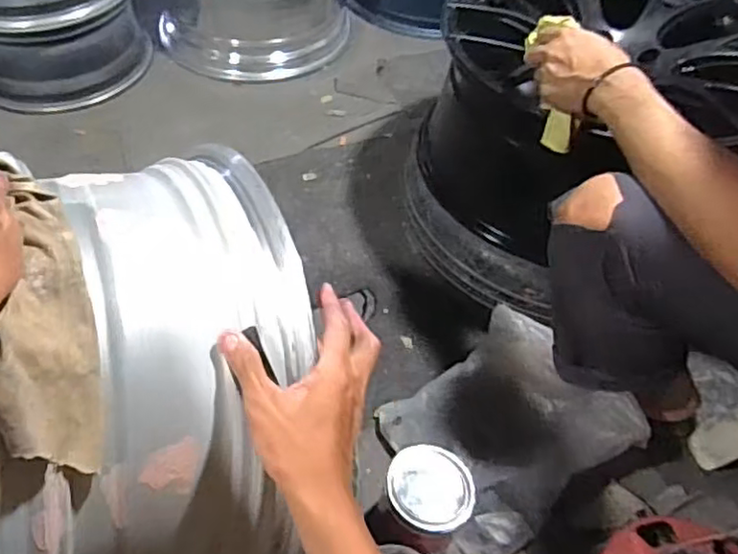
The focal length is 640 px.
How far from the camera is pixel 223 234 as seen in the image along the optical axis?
511 mm

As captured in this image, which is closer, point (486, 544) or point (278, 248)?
point (278, 248)

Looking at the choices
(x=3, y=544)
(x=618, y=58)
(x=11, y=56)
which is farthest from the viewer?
(x=11, y=56)

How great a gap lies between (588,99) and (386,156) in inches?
23.49

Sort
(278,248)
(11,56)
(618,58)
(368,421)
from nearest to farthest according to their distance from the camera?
1. (278,248)
2. (618,58)
3. (368,421)
4. (11,56)

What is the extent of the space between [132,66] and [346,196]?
64.7cm

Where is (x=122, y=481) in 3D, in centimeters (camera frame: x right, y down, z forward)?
(-17.6, 14.4, 43.3)

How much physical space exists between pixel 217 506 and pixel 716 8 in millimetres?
1036

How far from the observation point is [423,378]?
1004 millimetres

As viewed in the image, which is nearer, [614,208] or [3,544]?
[3,544]

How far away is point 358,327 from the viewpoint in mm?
517

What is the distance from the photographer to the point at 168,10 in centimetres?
148.2

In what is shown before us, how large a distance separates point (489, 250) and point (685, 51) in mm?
390

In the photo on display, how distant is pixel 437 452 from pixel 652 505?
0.328 m

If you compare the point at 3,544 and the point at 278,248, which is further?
the point at 278,248

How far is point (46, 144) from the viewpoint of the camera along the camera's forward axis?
1237 mm

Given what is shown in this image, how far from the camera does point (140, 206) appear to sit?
19.93 inches

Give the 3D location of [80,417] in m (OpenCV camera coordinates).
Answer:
(-0.192, 0.093, 0.402)

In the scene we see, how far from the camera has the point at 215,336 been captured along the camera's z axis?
0.466 m

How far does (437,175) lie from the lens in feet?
3.568

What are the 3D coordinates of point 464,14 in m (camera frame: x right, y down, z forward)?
(0.135, -0.394, 0.990)

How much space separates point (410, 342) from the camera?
1055 millimetres

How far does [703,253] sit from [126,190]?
533 mm
